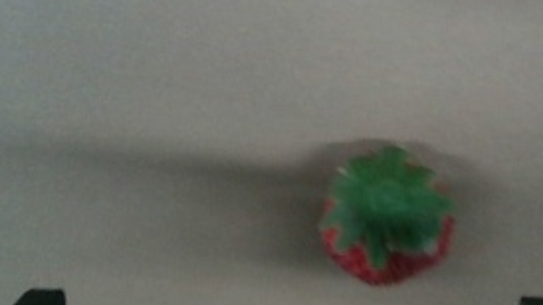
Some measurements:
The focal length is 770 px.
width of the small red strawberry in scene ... 3cm
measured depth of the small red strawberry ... 19cm
